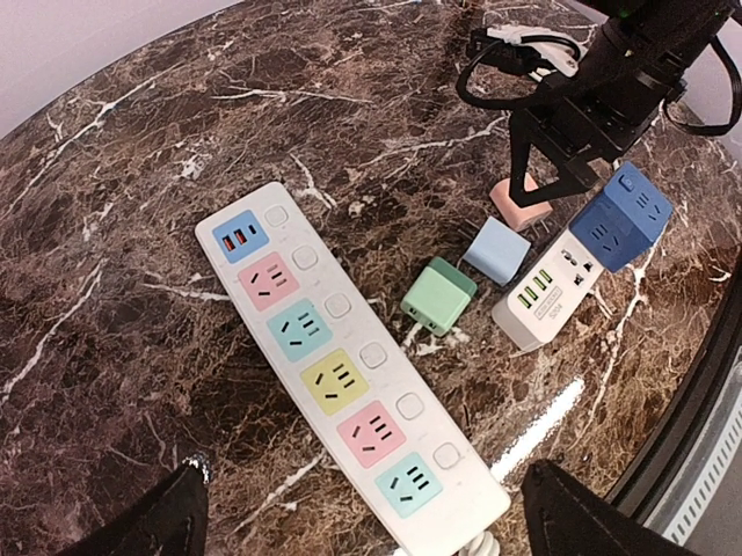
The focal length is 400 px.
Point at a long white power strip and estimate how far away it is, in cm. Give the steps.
Location: (372, 410)
Edges: (299, 407), (393, 339)
Size in pixels = √((393 - 299)² + (407 - 339)²) = 116 px
Actual size ≈ 7.7 cm
Distance = focal length × actual size / size in pixels = 400 × 7.7 / 116 = 26.6 cm
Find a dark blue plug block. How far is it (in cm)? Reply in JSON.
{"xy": [622, 222], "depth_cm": 25.7}
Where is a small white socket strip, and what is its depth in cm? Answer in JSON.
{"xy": [542, 301], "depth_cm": 28.5}
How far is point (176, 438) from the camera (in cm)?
25.5
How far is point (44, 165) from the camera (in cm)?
33.1
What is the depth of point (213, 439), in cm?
25.9
